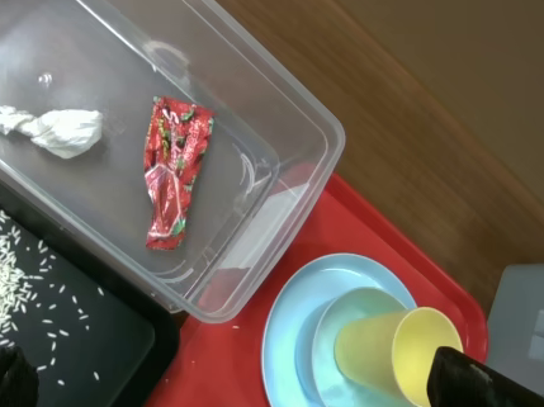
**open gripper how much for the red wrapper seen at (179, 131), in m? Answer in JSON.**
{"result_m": 0.042}

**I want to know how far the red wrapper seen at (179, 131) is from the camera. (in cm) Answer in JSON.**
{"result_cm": 35.8}

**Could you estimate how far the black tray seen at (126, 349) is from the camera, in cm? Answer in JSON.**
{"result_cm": 31.9}

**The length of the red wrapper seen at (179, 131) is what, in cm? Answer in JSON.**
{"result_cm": 13.2}

